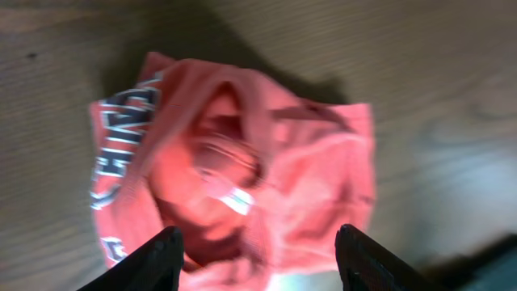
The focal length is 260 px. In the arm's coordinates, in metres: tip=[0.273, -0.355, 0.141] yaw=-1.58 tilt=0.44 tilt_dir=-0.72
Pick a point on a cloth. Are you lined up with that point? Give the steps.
Cloth: pixel (234, 161)
Spot straight below the gripper: (222, 182)
Offset right in the image ≈ 0.008 m
Offset up in the image ≈ 0.013 m
Image right, in the arm's axes = (cos(yaw), sin(yaw)) = (cos(-1.58), sin(-1.58)) = (-0.009, -1.000)
Image up, in the arm's axes = (-sin(yaw), cos(yaw)) = (1.000, -0.009)
Move = offset right × image right + offset up × image up = 0.008 × (-0.009, -1.000) + 0.013 × (1.000, -0.009) = (0.013, -0.008) m
Goal = tip + move = (0.273, -0.355) + (0.013, -0.008) = (0.286, -0.363) m
Length of the move = √(0.013² + (-0.008)²) = 0.015 m
Lined up (within 0.02 m)? 0.015 < 0.02, so yes
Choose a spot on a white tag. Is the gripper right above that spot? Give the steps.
White tag: pixel (239, 200)
Spot straight below the gripper: (222, 182)
Offset right in the image ≈ 0.013 m
Offset up in the image ≈ -0.016 m
Image right, in the arm's axes = (cos(yaw), sin(yaw)) = (cos(-1.58), sin(-1.58)) = (-0.009, -1.000)
Image up, in the arm's axes = (-sin(yaw), cos(yaw)) = (1.000, -0.009)
Move = offset right × image right + offset up × image up = 0.013 × (-0.009, -1.000) + (-0.016) × (1.000, -0.009) = (-0.016, -0.013) m
Goal = tip + move = (0.273, -0.355) + (-0.016, -0.013) = (0.257, -0.368) m
Length of the move = √((-0.016)² + (-0.013)²) = 0.021 m
Lined up (within 0.02 m)? 0.021 ≥ 0.02, so no
